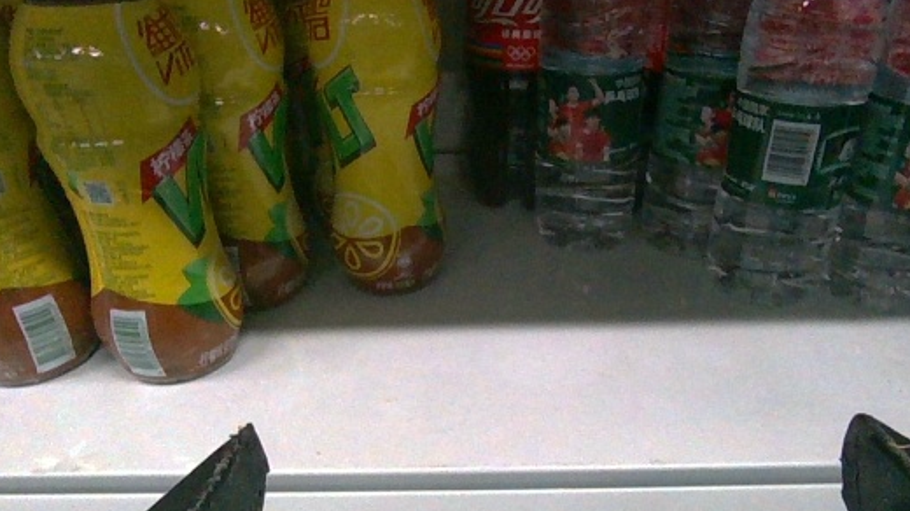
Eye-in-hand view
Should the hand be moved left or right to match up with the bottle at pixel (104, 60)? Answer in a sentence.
To grasp the bottle at pixel (104, 60), the jaws have to slide left.
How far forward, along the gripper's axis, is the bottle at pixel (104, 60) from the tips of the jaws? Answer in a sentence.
Only counting the approach direction, the bottle at pixel (104, 60) is forward of the fingertip plane by 19.2 cm.
